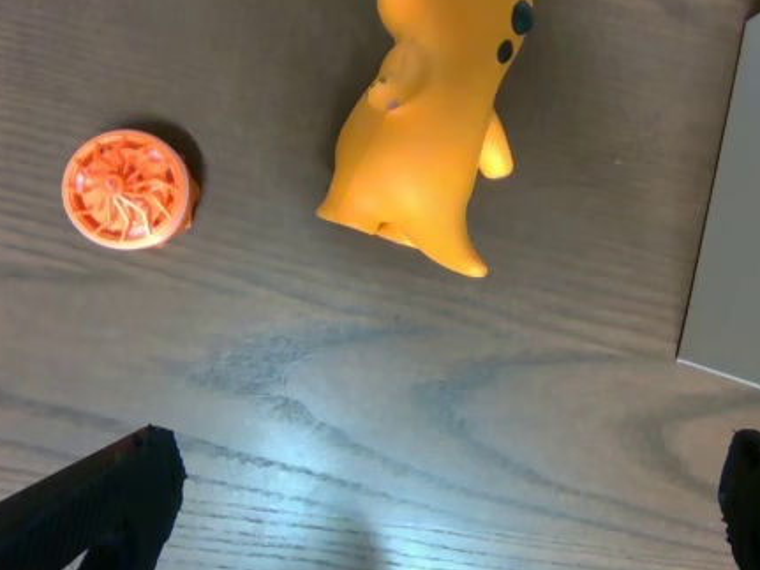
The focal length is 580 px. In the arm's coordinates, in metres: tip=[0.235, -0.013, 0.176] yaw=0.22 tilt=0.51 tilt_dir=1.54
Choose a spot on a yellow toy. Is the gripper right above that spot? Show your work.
Yellow toy: at (422, 138)
Spot straight below the gripper: (391, 337)
Gap right in the image ≈ 0.008 m
Gap up in the image ≈ 0.082 m
Image right, in the arm's axes = (cos(yaw), sin(yaw)) = (cos(0.22), sin(0.22)) = (0.976, 0.218)
Image up, in the arm's axes = (-sin(yaw), cos(yaw)) = (-0.218, 0.976)
Move = gap right * image right + gap up * image up = 0.008 * (0.976, 0.218) + 0.082 * (-0.218, 0.976) = (-0.010, 0.082) m
Target = tip + move = (0.235, -0.013) + (-0.010, 0.082) = (0.225, 0.069) m
Length of the move = sqrt((-0.010)^2 + 0.082^2) = 0.083 m
Lined up (within 0.02 m)? 0.083 >= 0.02, so no
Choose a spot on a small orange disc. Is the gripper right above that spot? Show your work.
Small orange disc: at (131, 191)
Spot straight below the gripper: (391, 337)
Gap right in the image ≈ -0.113 m
Gap up in the image ≈ 0.065 m
Image right, in the arm's axes = (cos(yaw), sin(yaw)) = (cos(0.22), sin(0.22)) = (0.976, 0.218)
Image up, in the arm's axes = (-sin(yaw), cos(yaw)) = (-0.218, 0.976)
Move = gap right * image right + gap up * image up = -0.113 * (0.976, 0.218) + 0.065 * (-0.218, 0.976) = (-0.124, 0.039) m
Target = tip + move = (0.235, -0.013) + (-0.124, 0.039) = (0.111, 0.026) m
Length of the move = sqrt((-0.124)^2 + 0.039^2) = 0.130 m
Lined up (within 0.02 m)? 0.130 >= 0.02, so no
